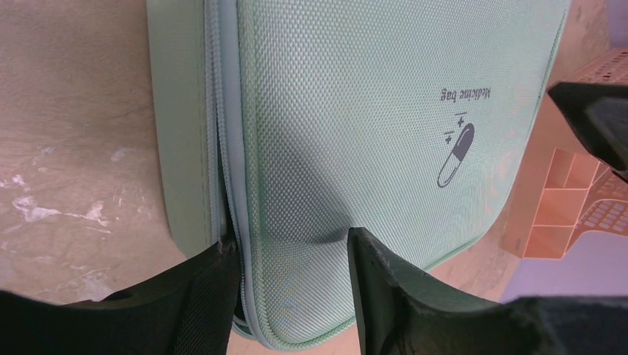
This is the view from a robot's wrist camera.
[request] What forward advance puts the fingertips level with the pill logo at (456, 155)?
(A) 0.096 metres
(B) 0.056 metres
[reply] (B) 0.056 metres
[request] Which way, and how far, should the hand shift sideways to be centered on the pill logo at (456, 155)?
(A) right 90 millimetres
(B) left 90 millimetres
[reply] (A) right 90 millimetres
